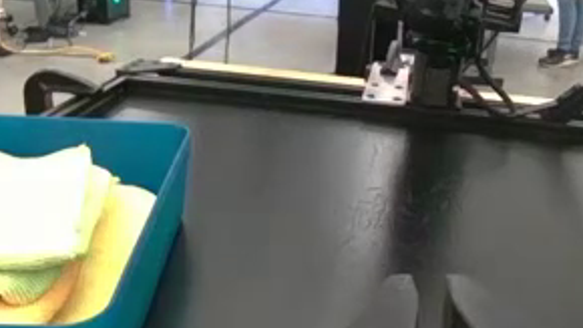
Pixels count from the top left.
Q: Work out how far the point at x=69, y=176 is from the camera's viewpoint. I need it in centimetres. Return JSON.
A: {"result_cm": 40.5}
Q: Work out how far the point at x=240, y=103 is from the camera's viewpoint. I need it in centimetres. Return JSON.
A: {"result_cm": 77.9}
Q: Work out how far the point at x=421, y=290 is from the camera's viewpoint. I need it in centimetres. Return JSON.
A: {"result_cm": 42.1}
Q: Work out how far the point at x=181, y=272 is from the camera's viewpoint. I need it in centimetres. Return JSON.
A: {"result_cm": 44.1}
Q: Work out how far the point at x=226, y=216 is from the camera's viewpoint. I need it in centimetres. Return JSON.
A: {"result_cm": 51.7}
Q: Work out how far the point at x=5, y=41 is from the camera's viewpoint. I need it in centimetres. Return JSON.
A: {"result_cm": 435.7}
